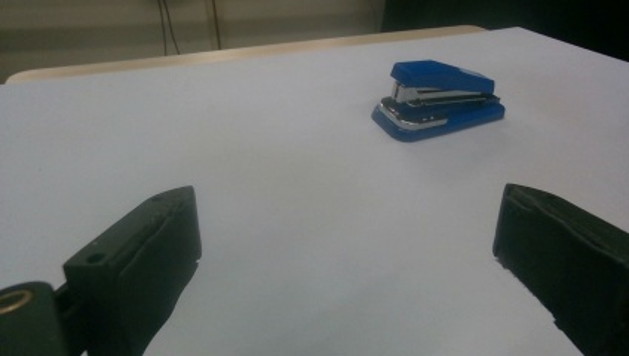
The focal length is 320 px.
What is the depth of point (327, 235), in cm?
20.0
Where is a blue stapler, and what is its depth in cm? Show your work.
Position in the image: (442, 100)
Edge pixels: (375, 109), (491, 81)
Size in pixels = √((491 − 375)² + (109 − 81)²) = 119 px
Real size ≈ 11.4 cm
Depth = focal length × real size / size in pixels = 320 × 11.4 / 119 = 30.7 cm
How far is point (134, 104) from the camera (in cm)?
30.8
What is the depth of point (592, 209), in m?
0.230
